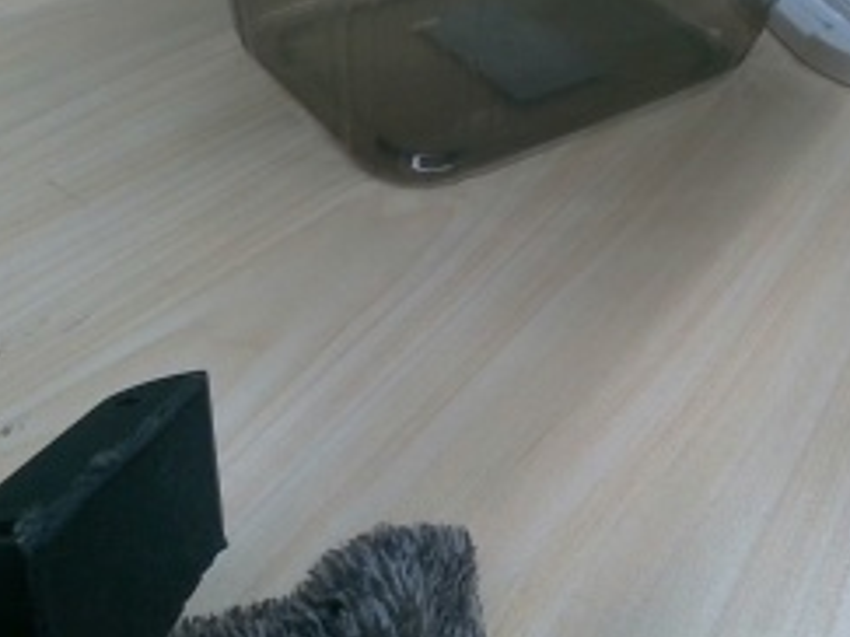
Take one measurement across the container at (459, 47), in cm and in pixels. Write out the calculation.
Physical size ≈ 19.6 cm
Edges: (257, 59), (739, 59)
Apparent size = 739 - 257 = 482 px
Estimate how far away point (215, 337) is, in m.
0.205
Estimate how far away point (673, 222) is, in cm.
26.0
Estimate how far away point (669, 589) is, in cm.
17.4
